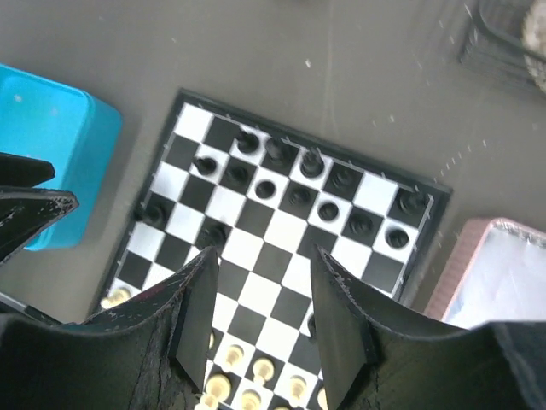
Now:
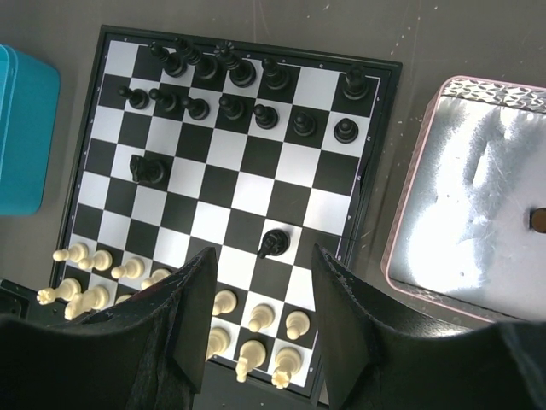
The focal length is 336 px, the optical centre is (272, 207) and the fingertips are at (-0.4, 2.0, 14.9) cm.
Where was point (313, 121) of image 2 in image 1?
[369, 223]
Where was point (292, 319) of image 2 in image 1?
[325, 395]
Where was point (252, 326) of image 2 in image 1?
[294, 402]
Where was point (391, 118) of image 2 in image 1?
[435, 233]
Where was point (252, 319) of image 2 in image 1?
[293, 394]
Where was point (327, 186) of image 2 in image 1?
[373, 282]
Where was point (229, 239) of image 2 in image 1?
[276, 313]
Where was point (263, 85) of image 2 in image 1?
[329, 181]
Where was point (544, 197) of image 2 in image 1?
out of view
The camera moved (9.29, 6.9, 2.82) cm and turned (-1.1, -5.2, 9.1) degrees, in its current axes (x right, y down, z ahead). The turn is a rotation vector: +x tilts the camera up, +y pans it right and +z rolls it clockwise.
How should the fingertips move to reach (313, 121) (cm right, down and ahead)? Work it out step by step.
In image 1: (369, 223)
Lens distortion: small
With the camera's turn undone = (369, 223) rotated by (1.1, 5.2, -9.1) degrees = (404, 198)
Shift in x = 404 - 313 = 91 px
Pixels from centre = 404 - 272 = 132 px
Depth = (focal length * move right - pixels from centre * move ahead) / shift = (336 * 9.29 - 132 * 2.82) / 91 = (3121.44 - 372.24) / 91 = 2749.2 / 91 = 30.2 cm
Right of the camera = (x - centre x) * depth / focal length = (313 - 272) * 30.2 / 336 = 3.7 cm
Down from the camera = (y - centre y) * depth / focal length = (121 - 207) * 30.2 / 336 = -7.7 cm
From the fingertips = (right, down, depth) - fingertips = (3.7, -7.7, 30.2) - (-0.4, 2.0, 14.9) = (4.1, -9.7, 15.3) cm
If I closed now, would that point be between the fingertips? no
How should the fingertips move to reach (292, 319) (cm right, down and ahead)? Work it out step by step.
In image 1: (325, 395)
Lens distortion: small
With the camera's turn undone = (325, 395) rotated by (1.1, 5.2, -9.1) degrees = (385, 378)
Shift in x = 385 - 292 = 93 px
Pixels from centre = 385 - 272 = 113 px
Depth = (focal length * move right - pixels from centre * move ahead) / shift = (336 * 9.29 - 113 * 2.82) / 93 = (3121.44 - 318.66) / 93 = 2802.78 / 93 = 30.1 cm
Right of the camera = (x - centre x) * depth / focal length = (292 - 272) * 30.1 / 336 = 1.8 cm
Down from the camera = (y - centre y) * depth / focal length = (319 - 207) * 30.1 / 336 = 10.0 cm
From the fingertips = (right, down, depth) - fingertips = (1.8, 10.0, 30.1) - (-0.4, 2.0, 14.9) = (2.2, 8.0, 15.2) cm
If I closed now, would that point be between the fingertips? no
